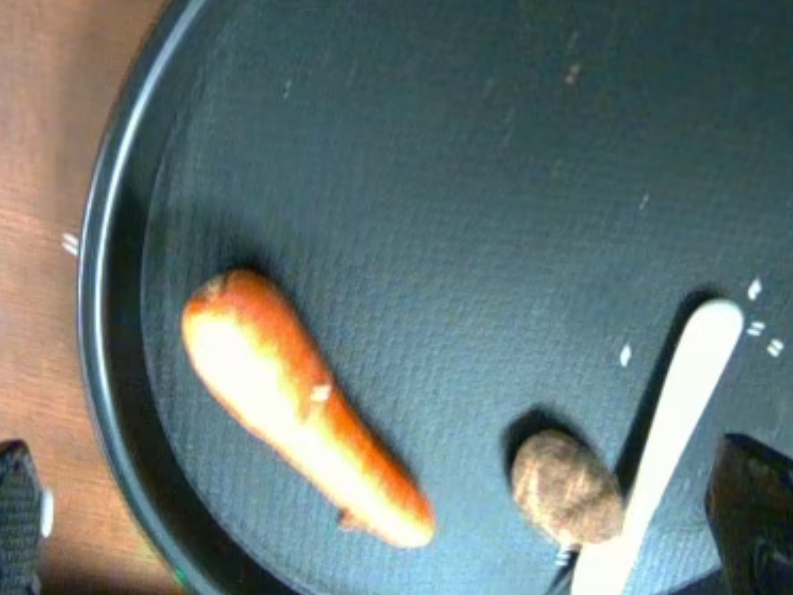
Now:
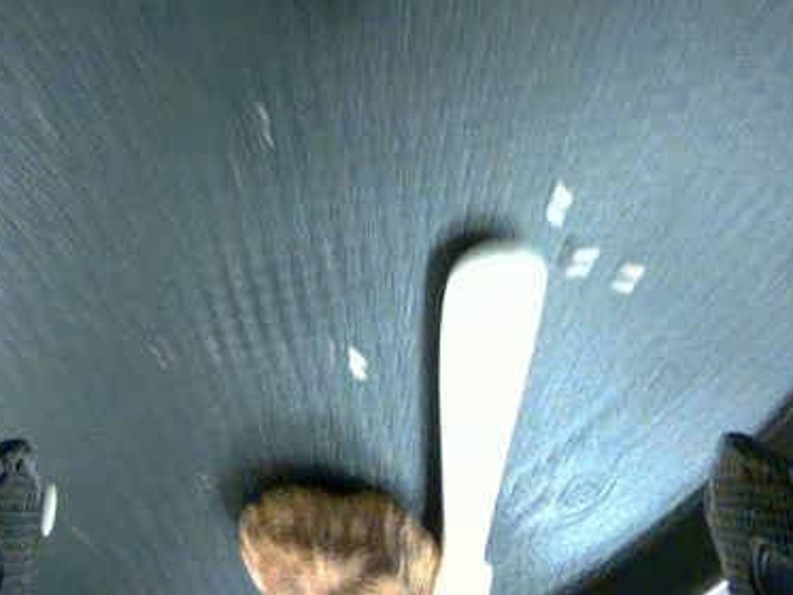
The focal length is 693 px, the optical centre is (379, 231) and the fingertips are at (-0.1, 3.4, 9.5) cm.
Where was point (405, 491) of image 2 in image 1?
[607, 461]
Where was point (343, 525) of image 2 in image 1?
[590, 461]
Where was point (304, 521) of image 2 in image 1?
[570, 450]
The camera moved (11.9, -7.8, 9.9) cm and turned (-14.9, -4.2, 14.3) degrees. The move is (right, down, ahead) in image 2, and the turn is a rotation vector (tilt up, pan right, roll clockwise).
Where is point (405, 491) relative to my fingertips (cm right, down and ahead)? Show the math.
In image 1: (607, 461)
Lens distortion: small
Corrected for the turn = (607, 461) rotated by (14.9, 4.2, -14.3) degrees = (682, 211)
Parallax in y = 211 − 491 = -280 px
Pixels from centre = 211 − 231 = -20 px
Depth = (focal length × move down − pixels from centre × move ahead) / parallax = (693 × (-7.8) − (-20) × 9.9) / (-280) = (-5405.4 − (-198)) / (-280) = -5207.4 / (-280) = 18.6 cm
Right of the camera = (x − centre x) × depth / focal length = (405 − 379) × 18.6 / 693 = 0.7 cm
Down from the camera = (y − centre y) × depth / focal length = (491 − 231) × 18.6 / 693 = 7.0 cm
Offset = (right, down, depth) − fingertips = (0.7, 7.0, 18.6) − (-0.1, 3.4, 9.5) = (0.8, 3.6, 9.1) cm
Would the fingertips close on that exact spot? no
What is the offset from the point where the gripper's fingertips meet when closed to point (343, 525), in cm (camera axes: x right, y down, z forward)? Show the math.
In image 1: (590, 461)
Lens distortion: small
Corrected for the turn = (590, 461) rotated by (14.9, 4.2, -14.3) degrees = (665, 215)
Parallax in x = 665 − 343 = 322 px
Pixels from centre = 665 − 379 = 286 px
Depth = (focal length × move right − pixels from centre × move ahead) / parallax = (693 × 11.9 − 286 × 9.9) / 322 = (8246.7 − 2831.4) / 322 = 5415.3 / 322 = 16.8 cm
Right of the camera = (x − centre x) × depth / focal length = (343 − 379) × 16.8 / 693 = -0.9 cm
Down from the camera = (y − centre y) × depth / focal length = (525 − 231) × 16.8 / 693 = 7.1 cm
Offset = (right, down, depth) − fingertips = (-0.9, 7.1, 16.8) − (-0.1, 3.4, 9.5) = (-0.8, 3.7, 7.3) cm
Would the fingertips close on that exact spot? no
